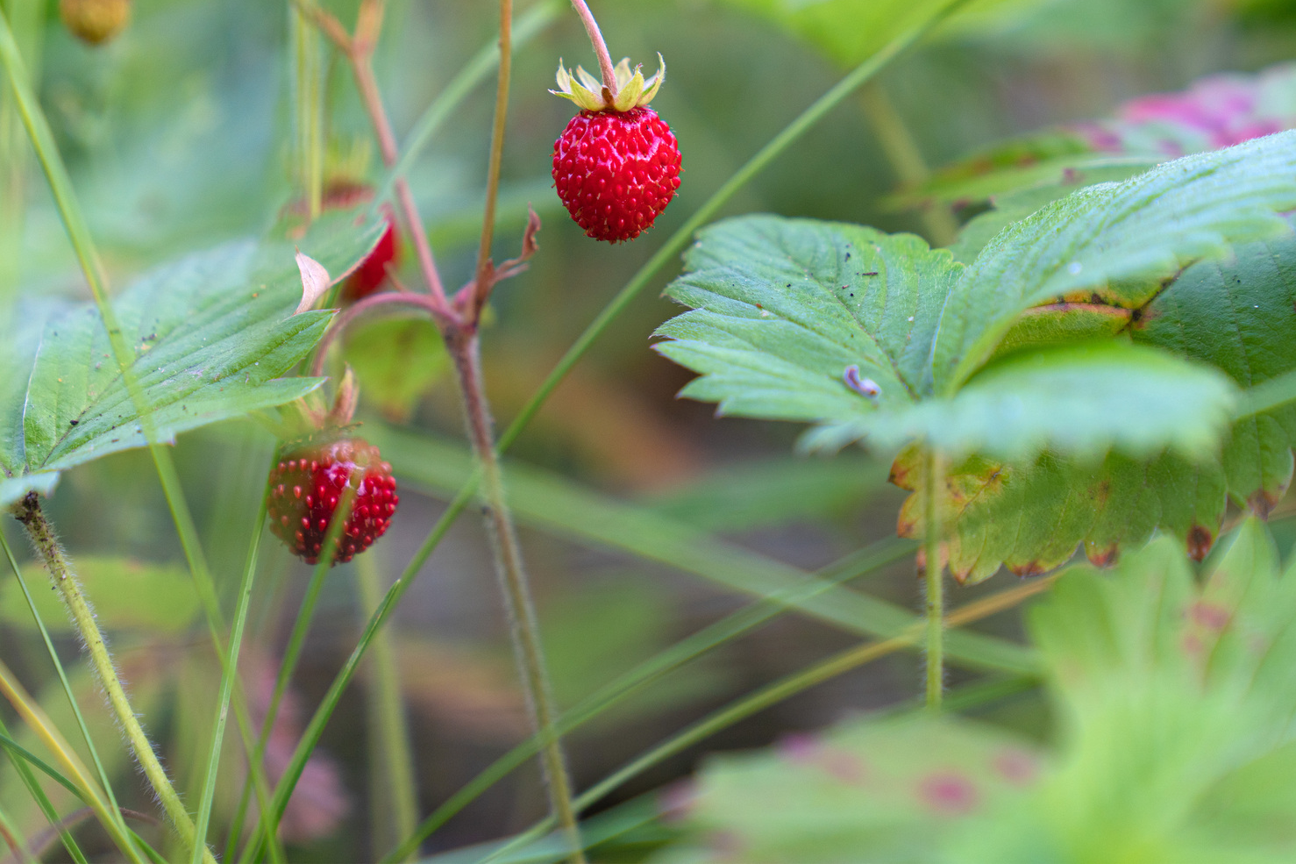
the blurred red berry located at <324, 495> width, estimated (centimeters):
1
the ripe red strawberry located at <615, 155> width, estimated (centimeters):
1
the blurred red berry located at <324, 495> distance to camera (centimeters):
12
which farther the strawberry leaf located at <1133, 232> vs the serrated green leaf located at <1169, 130>:
serrated green leaf
